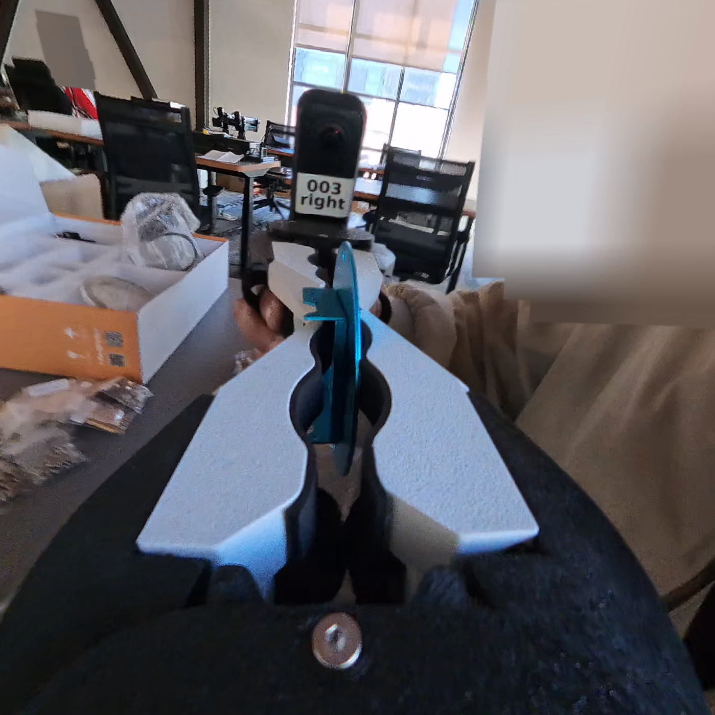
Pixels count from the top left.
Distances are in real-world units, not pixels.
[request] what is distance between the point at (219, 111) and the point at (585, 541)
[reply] 4.76 m
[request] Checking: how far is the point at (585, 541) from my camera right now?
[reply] 0.07 m
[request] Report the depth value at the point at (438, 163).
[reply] 2.09 m
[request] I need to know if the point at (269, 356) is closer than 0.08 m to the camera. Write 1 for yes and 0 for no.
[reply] 0
